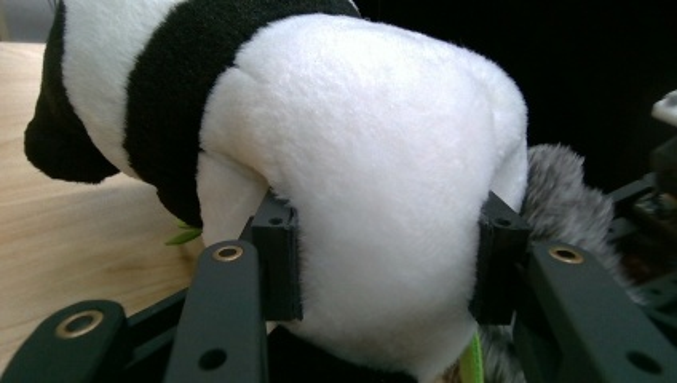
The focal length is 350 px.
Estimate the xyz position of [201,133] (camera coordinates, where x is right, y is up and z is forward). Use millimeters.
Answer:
(-38, 16, 96)

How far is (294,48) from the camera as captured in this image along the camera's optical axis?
8.2 centimetres

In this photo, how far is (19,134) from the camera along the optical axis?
22.9 centimetres

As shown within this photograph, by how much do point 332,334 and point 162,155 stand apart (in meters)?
0.07

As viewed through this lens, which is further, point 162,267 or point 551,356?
point 162,267

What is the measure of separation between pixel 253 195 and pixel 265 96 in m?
0.03

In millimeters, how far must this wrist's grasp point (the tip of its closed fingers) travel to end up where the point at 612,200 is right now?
148

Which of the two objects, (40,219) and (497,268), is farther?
(40,219)

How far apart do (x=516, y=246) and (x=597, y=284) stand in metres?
0.02

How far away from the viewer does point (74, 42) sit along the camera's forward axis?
0.10 m

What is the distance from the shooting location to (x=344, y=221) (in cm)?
7.7

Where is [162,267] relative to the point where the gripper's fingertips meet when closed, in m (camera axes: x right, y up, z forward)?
(-0.113, -0.042, 0.090)

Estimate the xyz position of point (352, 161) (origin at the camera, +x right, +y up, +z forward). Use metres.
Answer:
(0.003, 0.007, 0.076)

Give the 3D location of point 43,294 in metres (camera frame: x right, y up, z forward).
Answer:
(-0.146, -0.051, 0.170)

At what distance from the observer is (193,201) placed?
12.5 centimetres

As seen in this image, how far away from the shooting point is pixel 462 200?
0.262ft

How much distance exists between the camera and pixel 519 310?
2.92 inches

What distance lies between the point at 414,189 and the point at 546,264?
0.03 m

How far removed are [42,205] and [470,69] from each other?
0.24 meters

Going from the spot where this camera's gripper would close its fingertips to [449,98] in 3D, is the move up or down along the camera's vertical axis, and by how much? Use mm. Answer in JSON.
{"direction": "up", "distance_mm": 24}

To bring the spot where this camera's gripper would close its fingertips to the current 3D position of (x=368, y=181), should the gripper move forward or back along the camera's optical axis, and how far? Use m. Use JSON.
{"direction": "back", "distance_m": 0.036}

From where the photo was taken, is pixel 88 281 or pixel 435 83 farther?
pixel 88 281

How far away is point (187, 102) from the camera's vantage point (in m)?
0.10

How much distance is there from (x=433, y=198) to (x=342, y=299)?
31 millimetres

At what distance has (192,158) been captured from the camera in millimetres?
103
